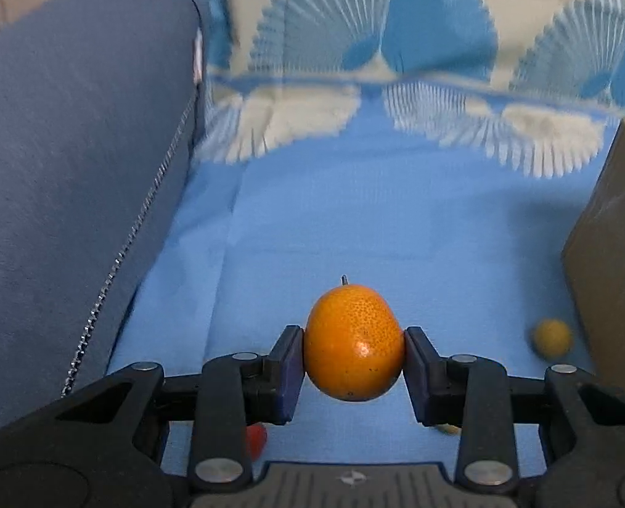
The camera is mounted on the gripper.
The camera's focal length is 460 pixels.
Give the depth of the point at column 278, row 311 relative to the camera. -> ~310 millimeters.
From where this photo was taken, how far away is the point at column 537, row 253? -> ~342 millimeters.
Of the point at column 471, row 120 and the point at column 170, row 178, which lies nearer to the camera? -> The point at column 170, row 178.
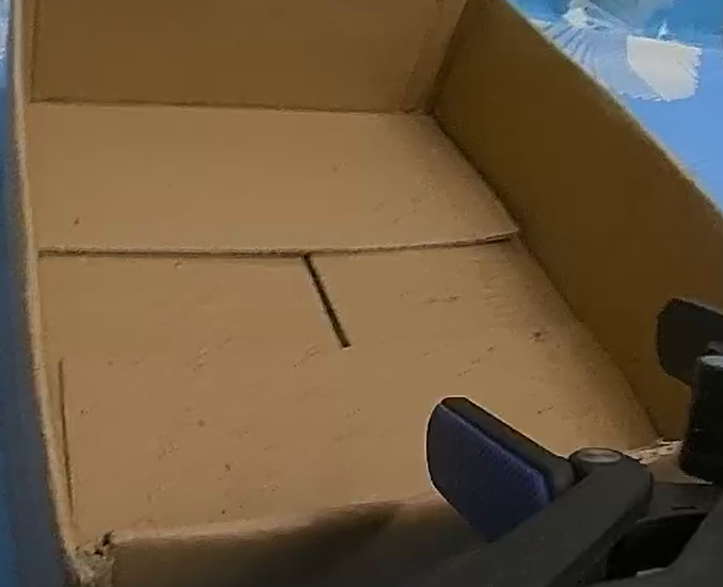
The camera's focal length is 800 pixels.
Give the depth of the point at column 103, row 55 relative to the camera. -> ~423 millimeters.
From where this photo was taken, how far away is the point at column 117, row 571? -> ~151 millimeters.
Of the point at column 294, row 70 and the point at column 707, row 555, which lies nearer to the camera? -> The point at column 707, row 555.
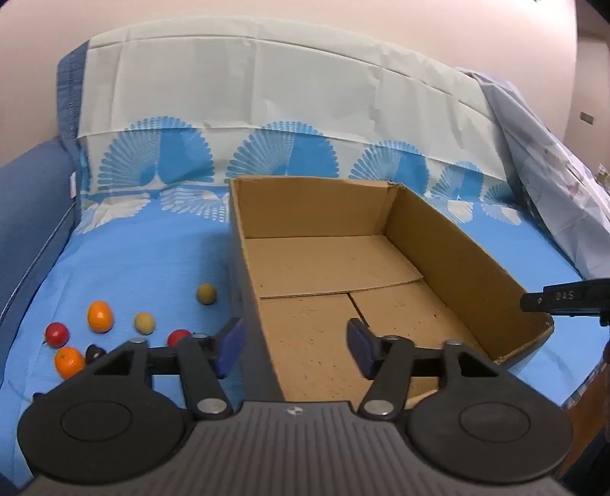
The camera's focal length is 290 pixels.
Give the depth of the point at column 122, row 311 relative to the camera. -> ~319 millimeters.
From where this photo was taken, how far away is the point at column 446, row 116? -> ~701 millimeters.
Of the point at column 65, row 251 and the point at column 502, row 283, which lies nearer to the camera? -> The point at column 502, row 283.
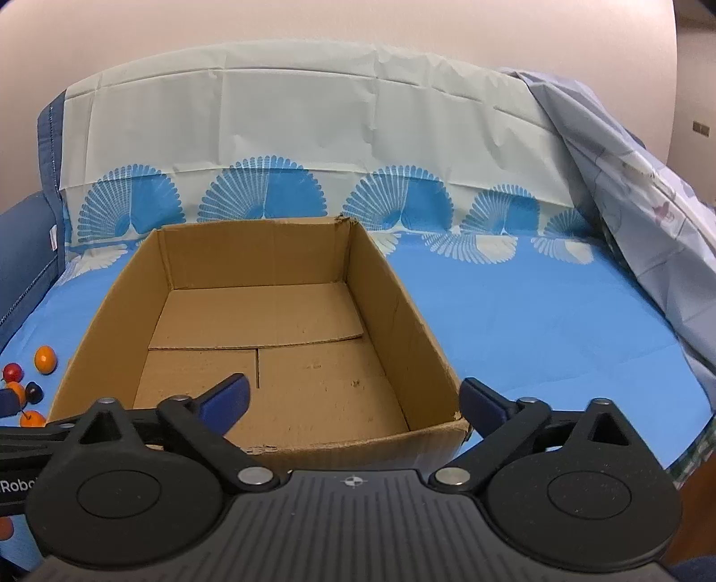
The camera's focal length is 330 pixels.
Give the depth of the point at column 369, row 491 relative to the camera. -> ~52 millimeters.
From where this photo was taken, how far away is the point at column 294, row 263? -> ~473 millimeters.
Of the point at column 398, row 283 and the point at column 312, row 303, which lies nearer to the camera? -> The point at column 398, row 283.
